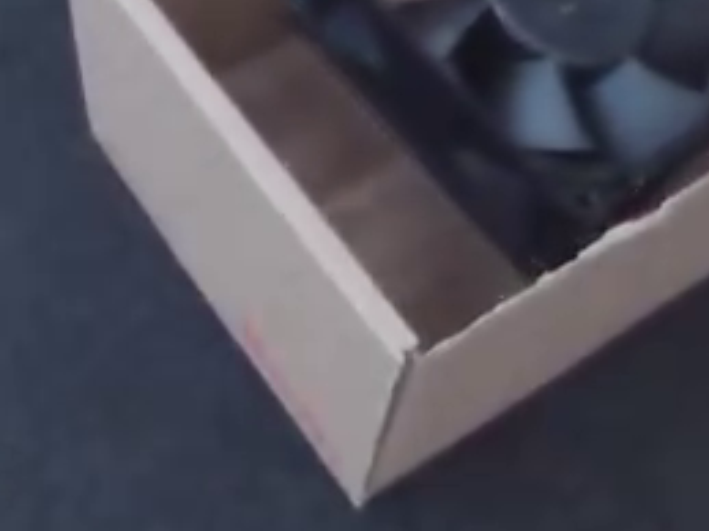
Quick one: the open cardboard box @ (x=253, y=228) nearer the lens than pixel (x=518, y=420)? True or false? true
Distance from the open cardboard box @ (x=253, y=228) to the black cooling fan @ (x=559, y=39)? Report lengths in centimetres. 8.0cm
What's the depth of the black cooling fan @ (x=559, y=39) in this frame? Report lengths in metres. 0.330m
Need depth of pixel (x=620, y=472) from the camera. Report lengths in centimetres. 37.5cm
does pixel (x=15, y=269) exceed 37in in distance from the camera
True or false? false
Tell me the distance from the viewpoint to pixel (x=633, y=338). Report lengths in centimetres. 39.2cm
